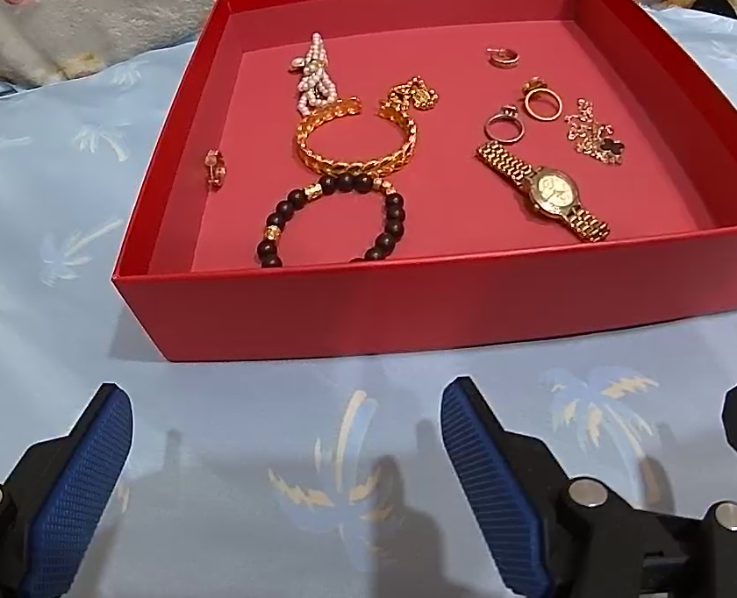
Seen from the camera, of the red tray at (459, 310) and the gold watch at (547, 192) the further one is the gold watch.
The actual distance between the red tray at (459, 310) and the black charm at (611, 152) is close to 13.8 cm.
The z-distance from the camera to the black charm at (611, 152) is 23.7 cm.
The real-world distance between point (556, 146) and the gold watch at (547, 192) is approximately 4.5 cm.
